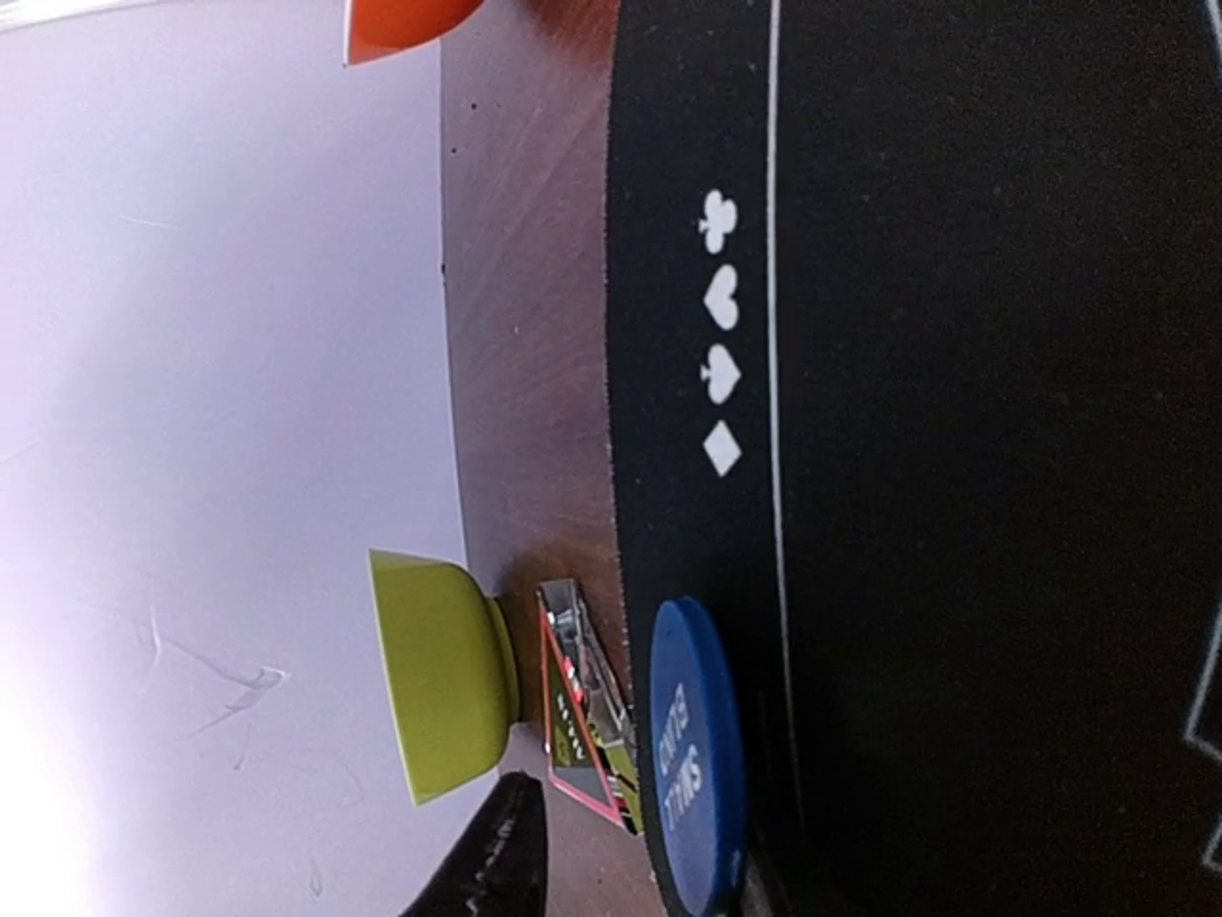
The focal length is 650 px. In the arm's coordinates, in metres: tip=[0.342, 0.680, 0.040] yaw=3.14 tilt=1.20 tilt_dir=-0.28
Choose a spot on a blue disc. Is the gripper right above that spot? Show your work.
Blue disc: at (697, 736)
Spot straight below the gripper: (726, 773)
Error right in the image: about 0.017 m (measured parallel to the ground, though from here the point appears left of the landing spot)
Error up in the image: about 0.022 m
Image right, in the arm's axes = (cos(yaw), sin(yaw)) = (cos(3.14), sin(3.14)) = (-1.000, 0.002)
Image up, in the arm's axes = (-sin(yaw), cos(yaw)) = (-0.002, -1.000)
Move = error right * image right + error up * image up = 0.017 * (-1.000, 0.002) + 0.022 * (-0.002, -1.000) = (-0.017, -0.022) m
Goal = tip + move = (0.342, 0.680) + (-0.017, -0.022) = (0.325, 0.658) m
Distance to move = sqrt((-0.017)^2 + (-0.022)^2) = 0.028 m
Lined up (within 0.02 m)? 0.028 >= 0.02, so no
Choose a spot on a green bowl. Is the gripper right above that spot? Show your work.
Green bowl: at (451, 673)
Spot straight below the gripper: (726, 773)
Error right in the image: about -0.141 m
Error up in the image: about -0.044 m (measured parallel to the ground, though from here the point appears above the landing spot)
Image right, in the arm's axes = (cos(yaw), sin(yaw)) = (cos(3.14), sin(3.14)) = (-1.000, 0.002)
Image up, in the arm's axes = (-sin(yaw), cos(yaw)) = (-0.002, -1.000)
Move = error right * image right + error up * image up = -0.141 * (-1.000, 0.002) + (-0.044) * (-0.002, -1.000) = (0.141, 0.044) m
Goal = tip + move = (0.342, 0.680) + (0.141, 0.044) = (0.483, 0.724) m
Distance to move = sqrt(0.141^2 + 0.044^2) = 0.148 m
Lined up (within 0.02 m)? 0.148 >= 0.02, so no
